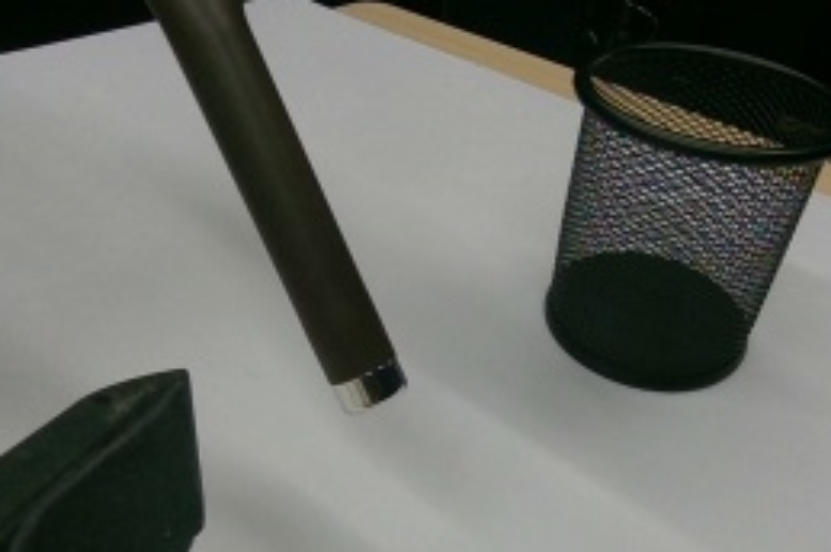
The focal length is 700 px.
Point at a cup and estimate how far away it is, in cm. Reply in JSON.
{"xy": [665, 184], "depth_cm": 20.9}
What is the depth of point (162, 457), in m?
0.07
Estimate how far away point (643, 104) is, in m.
0.25
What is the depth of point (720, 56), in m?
0.25
